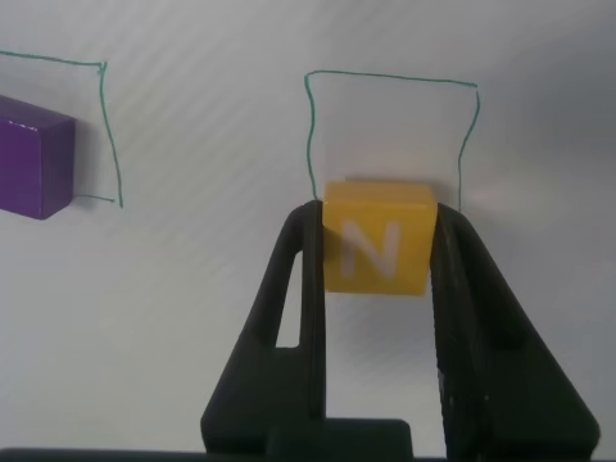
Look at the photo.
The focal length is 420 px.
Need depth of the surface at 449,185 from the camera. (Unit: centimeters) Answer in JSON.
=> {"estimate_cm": 12.8}
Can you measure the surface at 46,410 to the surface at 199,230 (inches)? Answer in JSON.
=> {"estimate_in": 4.6}
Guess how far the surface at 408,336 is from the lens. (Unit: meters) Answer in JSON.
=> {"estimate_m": 0.154}
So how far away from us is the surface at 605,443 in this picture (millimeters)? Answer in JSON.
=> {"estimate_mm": 167}
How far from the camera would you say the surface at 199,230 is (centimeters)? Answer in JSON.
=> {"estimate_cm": 14.3}
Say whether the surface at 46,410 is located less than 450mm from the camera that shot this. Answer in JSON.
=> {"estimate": true}
